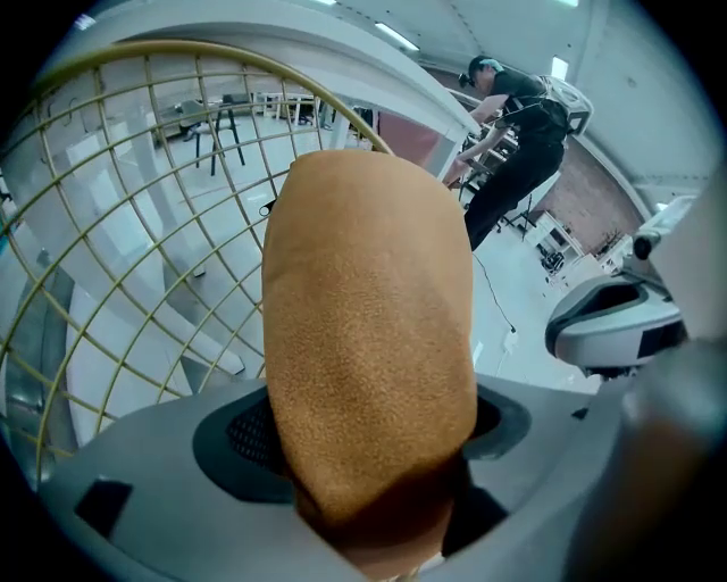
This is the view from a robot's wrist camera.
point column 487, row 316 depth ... 1057mm.
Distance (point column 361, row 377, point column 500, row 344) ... 1300mm.
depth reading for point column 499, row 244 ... 1847mm.
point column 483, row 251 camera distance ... 1574mm.
